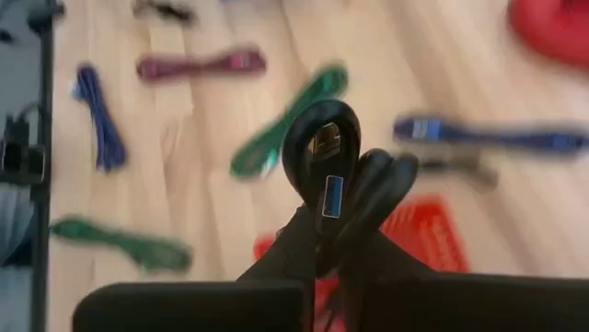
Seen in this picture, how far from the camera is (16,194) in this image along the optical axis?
1.161ft

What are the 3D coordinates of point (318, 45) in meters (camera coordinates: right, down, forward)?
(0.031, -0.145, 0.354)

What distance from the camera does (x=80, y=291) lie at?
314mm

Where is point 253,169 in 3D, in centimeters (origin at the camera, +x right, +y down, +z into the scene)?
(-4.1, 0.2, 31.4)

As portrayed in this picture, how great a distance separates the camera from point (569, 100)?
11.33 inches

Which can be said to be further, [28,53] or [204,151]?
[28,53]

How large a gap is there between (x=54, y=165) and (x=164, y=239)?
18.7cm

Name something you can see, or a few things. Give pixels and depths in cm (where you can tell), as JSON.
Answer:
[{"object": "coiled black USB cable", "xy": [342, 180]}, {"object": "blue insert", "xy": [332, 195], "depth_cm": 9.2}, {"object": "red basket", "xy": [425, 233], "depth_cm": 23.0}]

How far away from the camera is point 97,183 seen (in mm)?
351

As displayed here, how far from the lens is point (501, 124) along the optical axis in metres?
0.292

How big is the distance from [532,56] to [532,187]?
0.141 m

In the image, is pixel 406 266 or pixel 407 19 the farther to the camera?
pixel 407 19

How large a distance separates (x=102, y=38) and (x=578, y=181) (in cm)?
58.3

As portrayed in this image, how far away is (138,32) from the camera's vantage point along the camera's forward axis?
41.1cm

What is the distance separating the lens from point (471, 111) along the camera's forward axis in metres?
0.301

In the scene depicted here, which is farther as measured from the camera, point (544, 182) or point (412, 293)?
point (544, 182)

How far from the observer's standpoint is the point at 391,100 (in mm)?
318

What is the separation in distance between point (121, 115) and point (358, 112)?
292mm
